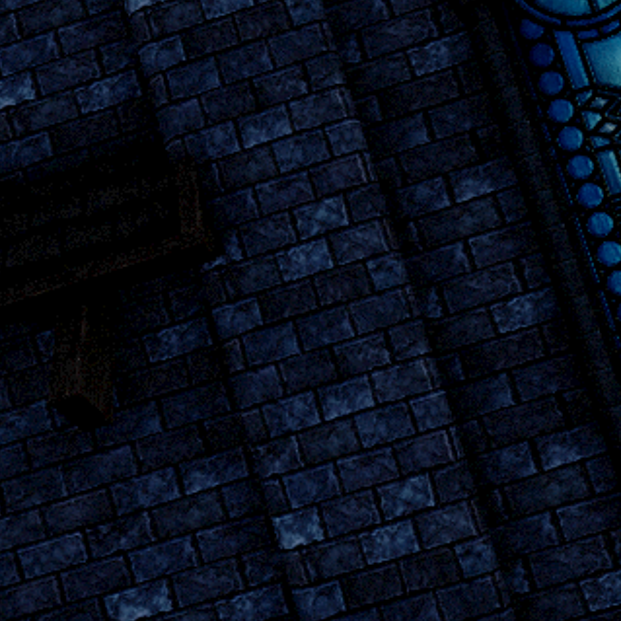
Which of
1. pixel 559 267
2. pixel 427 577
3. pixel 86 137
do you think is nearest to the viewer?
pixel 427 577

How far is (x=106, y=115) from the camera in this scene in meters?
3.70

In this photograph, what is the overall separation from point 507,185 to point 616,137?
25.8 inches

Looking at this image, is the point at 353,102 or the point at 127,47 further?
the point at 127,47

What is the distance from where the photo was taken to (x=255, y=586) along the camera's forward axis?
331cm

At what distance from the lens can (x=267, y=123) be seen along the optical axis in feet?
11.0

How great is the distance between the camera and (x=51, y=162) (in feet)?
12.2

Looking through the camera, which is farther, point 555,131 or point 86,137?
point 86,137

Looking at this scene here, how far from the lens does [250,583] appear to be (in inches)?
130

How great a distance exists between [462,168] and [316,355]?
1.31 m

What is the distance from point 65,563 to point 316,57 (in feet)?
10.0

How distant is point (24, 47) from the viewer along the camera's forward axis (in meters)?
3.81

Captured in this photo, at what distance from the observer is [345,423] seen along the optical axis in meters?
3.13

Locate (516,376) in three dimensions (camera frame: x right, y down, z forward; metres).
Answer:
(1.11, 0.36, 3.26)

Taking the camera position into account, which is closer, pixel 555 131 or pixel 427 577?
pixel 427 577

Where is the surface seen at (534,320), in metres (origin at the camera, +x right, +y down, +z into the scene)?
(1.21, 0.06, 3.28)

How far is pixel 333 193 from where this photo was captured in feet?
10.7

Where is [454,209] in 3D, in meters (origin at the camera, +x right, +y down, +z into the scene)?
(0.80, -0.55, 3.40)

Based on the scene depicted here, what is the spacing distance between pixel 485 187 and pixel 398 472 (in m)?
1.60

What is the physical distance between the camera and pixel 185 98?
135 inches

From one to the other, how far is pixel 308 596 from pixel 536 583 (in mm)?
1189

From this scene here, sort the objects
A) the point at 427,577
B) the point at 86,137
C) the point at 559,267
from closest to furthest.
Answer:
the point at 427,577, the point at 559,267, the point at 86,137

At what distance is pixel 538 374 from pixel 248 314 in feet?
5.15
